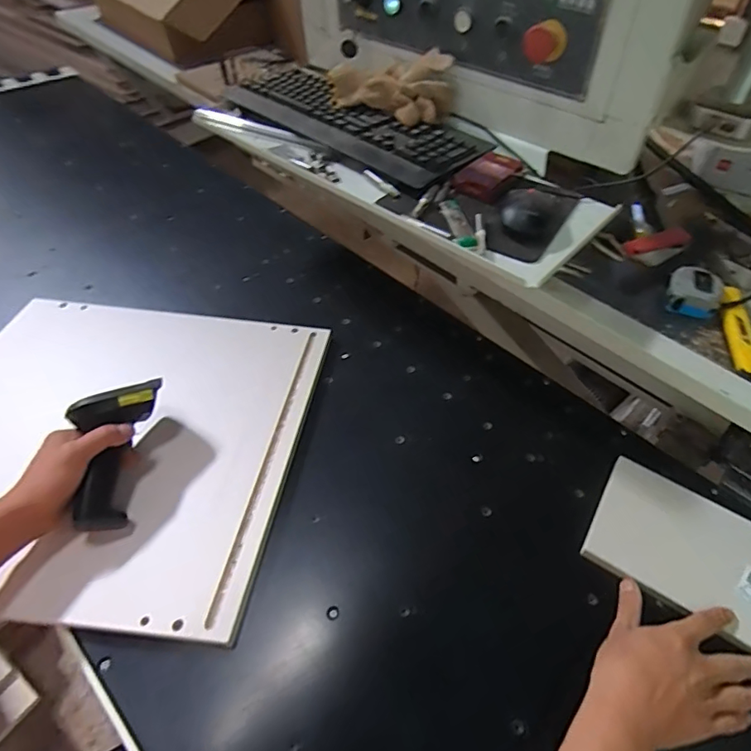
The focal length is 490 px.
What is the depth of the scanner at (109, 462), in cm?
54.2
